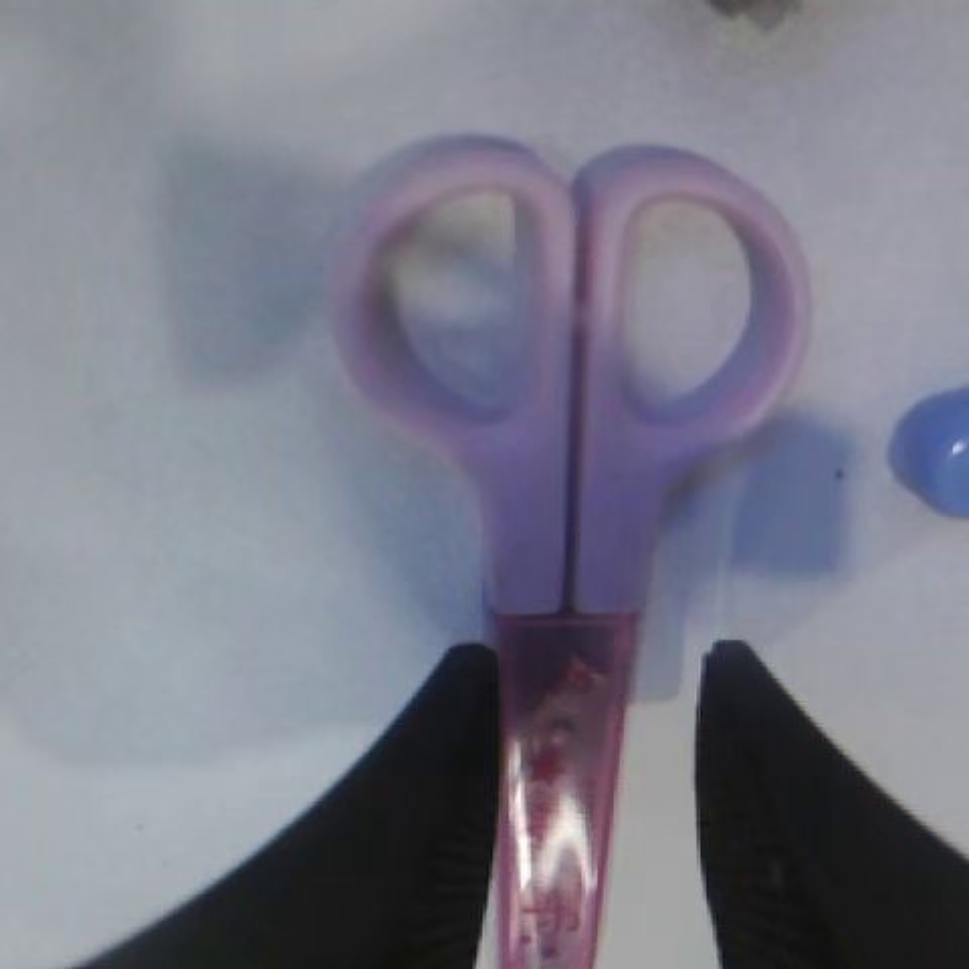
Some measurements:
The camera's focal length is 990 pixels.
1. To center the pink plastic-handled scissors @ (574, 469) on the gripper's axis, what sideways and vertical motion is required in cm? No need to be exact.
left: 0 / up: 3
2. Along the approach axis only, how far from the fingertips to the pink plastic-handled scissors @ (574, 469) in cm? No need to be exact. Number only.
1
